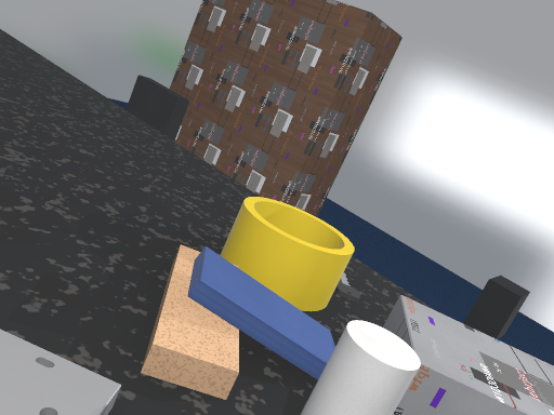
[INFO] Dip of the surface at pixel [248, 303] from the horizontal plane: 14°
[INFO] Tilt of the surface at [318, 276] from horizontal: 90°
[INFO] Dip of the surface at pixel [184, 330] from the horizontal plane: 0°
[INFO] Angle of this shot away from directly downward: 76°
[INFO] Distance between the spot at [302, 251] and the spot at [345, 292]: 10 cm
